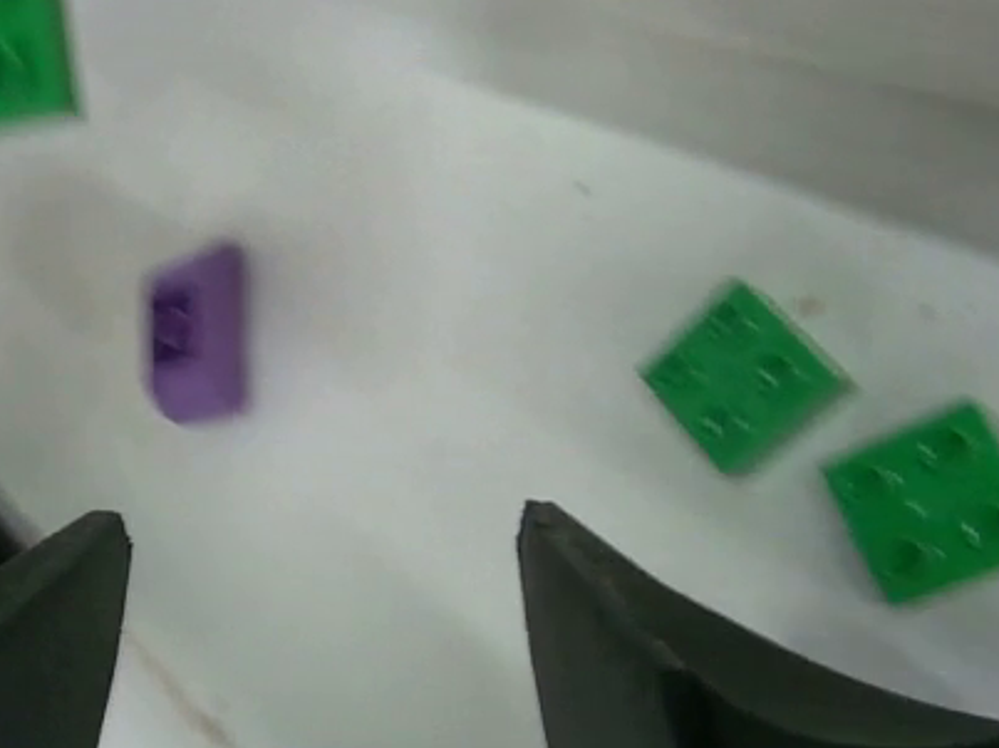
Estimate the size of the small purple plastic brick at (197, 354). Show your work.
Physical size ≈ 5.9 cm
Edges: (197, 253), (197, 422)
Size in the image = 422 - 253 = 169 px
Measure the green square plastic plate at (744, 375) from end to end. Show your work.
Physical size ≈ 3.2 cm
Edges: (690, 323), (792, 435)
Size in the image = √((792 - 690)² + (435 - 323)²) = 151 px
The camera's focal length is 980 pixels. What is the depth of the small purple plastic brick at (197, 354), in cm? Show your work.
Distance = focal length · physical size / size in the image = 980 · 5.9 / 169 = 34.2 cm
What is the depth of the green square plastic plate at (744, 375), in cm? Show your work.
Distance = focal length · physical size / size in the image = 980 · 3.2 / 151 = 20.8 cm
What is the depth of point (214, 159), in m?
0.370
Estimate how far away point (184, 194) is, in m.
0.380
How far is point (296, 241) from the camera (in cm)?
33.5
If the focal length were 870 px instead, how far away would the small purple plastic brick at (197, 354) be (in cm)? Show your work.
Distance = focal length · physical size / size in the image = 870 · 5.9 / 169 = 30.4 cm
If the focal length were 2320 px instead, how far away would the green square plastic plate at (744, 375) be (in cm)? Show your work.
Distance = focal length · physical size / size in the image = 2320 · 3.2 / 151 = 49.2 cm
